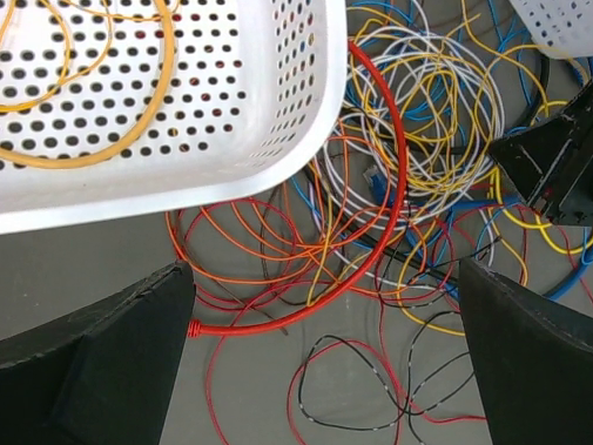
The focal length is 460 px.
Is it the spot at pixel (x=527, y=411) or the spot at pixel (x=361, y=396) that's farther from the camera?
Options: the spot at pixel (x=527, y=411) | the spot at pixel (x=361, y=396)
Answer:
the spot at pixel (x=361, y=396)
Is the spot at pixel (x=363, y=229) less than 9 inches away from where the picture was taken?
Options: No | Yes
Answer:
No
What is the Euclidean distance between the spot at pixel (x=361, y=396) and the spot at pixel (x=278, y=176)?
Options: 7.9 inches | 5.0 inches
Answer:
7.9 inches
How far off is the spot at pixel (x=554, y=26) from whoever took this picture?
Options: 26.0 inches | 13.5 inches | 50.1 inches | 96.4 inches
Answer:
13.5 inches
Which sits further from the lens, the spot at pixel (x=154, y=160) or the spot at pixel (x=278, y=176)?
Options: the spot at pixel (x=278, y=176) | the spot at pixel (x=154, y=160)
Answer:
the spot at pixel (x=154, y=160)
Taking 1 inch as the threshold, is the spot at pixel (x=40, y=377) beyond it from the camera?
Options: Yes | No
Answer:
Yes
